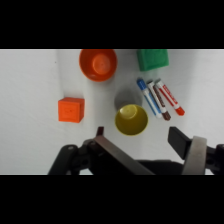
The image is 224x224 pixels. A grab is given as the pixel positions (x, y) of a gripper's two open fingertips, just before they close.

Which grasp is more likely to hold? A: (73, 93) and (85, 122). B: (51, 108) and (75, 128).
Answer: A

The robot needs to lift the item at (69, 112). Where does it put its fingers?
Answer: [[60, 98], [84, 120]]

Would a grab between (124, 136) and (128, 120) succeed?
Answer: Yes

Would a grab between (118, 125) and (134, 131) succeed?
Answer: No

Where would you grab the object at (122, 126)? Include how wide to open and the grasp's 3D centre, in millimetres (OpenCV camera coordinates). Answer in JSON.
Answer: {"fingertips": [[112, 118], [143, 105]], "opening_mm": 90, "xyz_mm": [40, -4, 319]}

